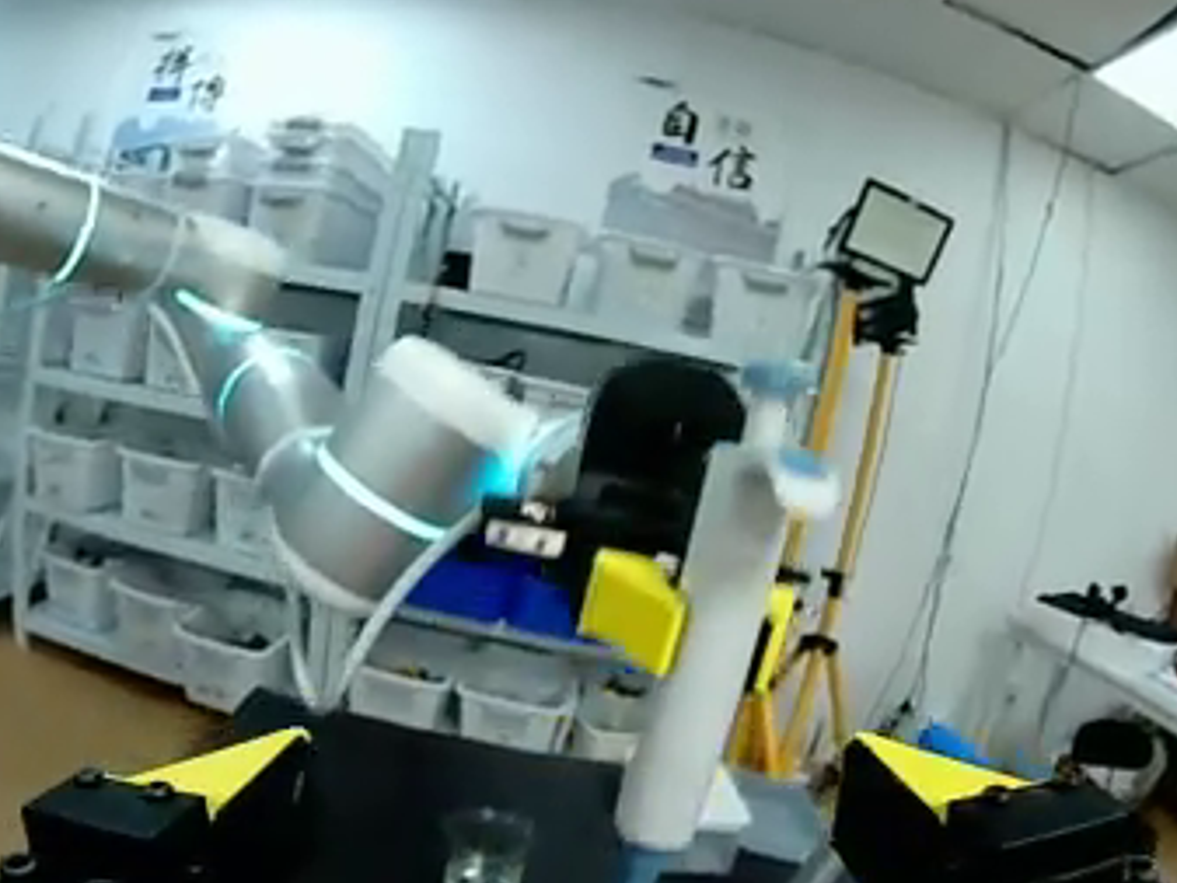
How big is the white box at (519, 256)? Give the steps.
Physical size ≈ 25.5 cm
Edges: (474, 249), (571, 265)
Size in pixels = √((571 - 474)² + (265 - 249)²) = 98 px
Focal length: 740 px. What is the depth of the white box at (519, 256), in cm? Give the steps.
Distance = focal length · physical size / size in pixels = 740 · 25.5 / 98 = 192.6 cm
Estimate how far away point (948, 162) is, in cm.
235.9
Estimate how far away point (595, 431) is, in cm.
29.9
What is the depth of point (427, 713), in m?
1.923
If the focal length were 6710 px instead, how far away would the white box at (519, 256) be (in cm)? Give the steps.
Distance = focal length · physical size / size in pixels = 6710 · 25.5 / 98 = 1746.0 cm
